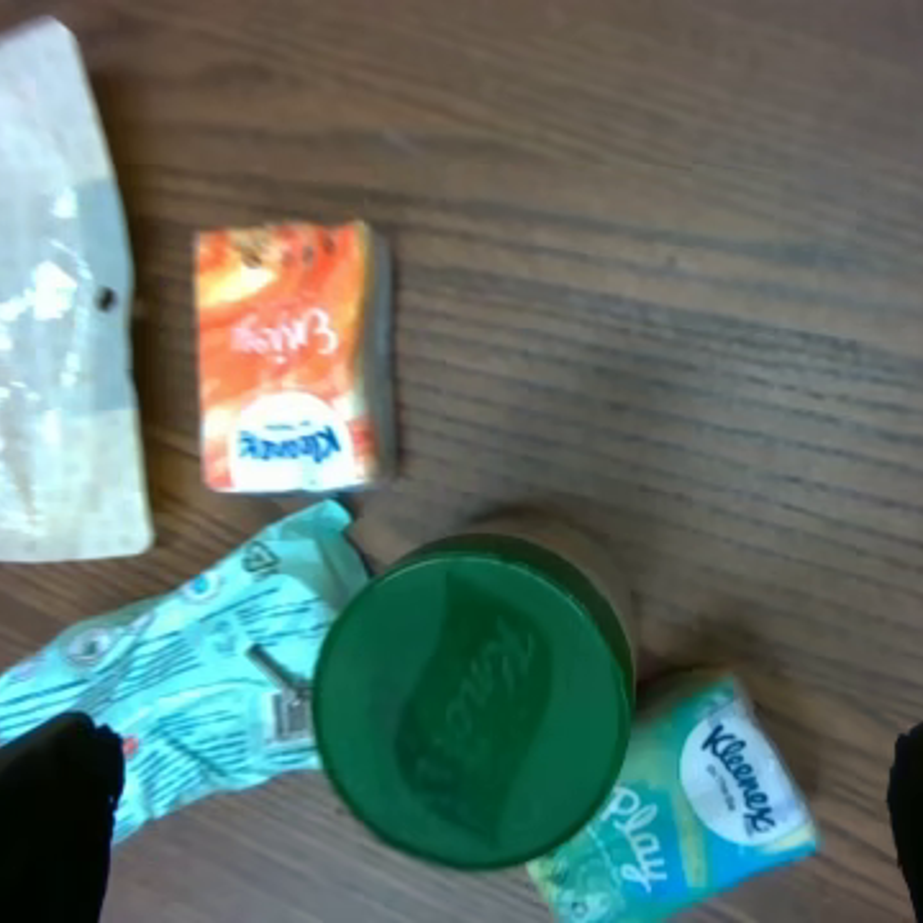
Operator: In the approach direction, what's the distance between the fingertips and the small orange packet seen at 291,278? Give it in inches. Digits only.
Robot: 6.2
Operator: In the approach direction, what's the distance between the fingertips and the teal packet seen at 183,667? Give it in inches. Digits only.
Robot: 4.7
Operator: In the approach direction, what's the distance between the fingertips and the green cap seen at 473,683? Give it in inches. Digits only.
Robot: 2.4
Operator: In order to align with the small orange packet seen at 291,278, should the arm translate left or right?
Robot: left
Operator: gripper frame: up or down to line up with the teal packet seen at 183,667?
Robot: down
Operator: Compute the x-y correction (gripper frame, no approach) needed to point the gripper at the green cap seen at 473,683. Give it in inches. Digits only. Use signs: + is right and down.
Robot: (-0.4, 1.5)
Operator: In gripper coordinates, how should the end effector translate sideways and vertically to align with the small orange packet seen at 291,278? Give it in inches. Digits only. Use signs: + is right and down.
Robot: (-2.6, -0.8)
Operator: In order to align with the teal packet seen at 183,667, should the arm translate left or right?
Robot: left
